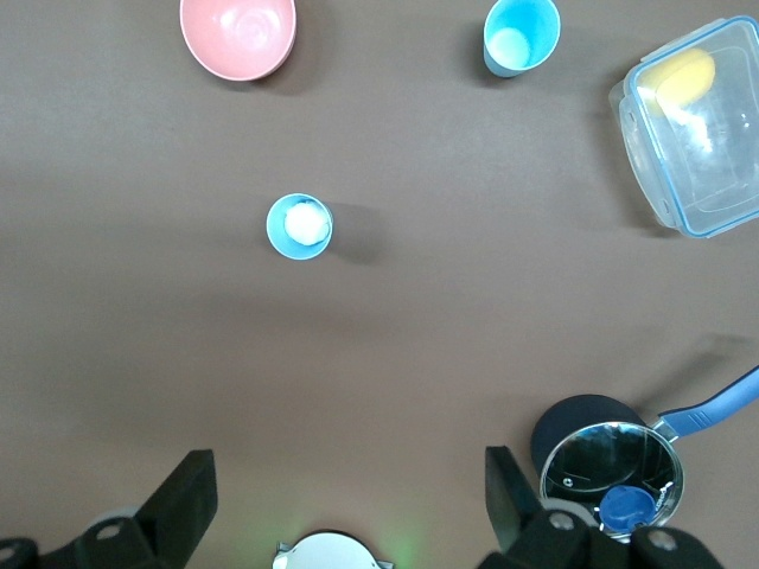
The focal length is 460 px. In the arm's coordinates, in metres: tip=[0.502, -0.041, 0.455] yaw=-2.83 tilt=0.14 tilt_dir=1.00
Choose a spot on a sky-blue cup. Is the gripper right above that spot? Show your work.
Sky-blue cup: pixel (293, 249)
Going straight down, the gripper lands at: (408, 260)
Offset right in the picture ≈ -0.142 m
Offset up in the picture ≈ 0.020 m
Picture right, in the arm's axes = (cos(yaw), sin(yaw)) = (cos(-2.83), sin(-2.83)) = (-0.952, -0.307)
Picture up, in the arm's axes = (-sin(yaw), cos(yaw)) = (0.307, -0.952)
Move = offset right * picture right + offset up * picture up = -0.142 * (-0.952, -0.307) + 0.020 * (0.307, -0.952) = (0.141, 0.025) m
New position = tip + move = (0.502, -0.041) + (0.141, 0.025) = (0.643, -0.016) m
Length of the move = sqrt(0.141^2 + 0.025^2) = 0.143 m
Lined up (within 0.02 m)? 0.143 >= 0.02, so no
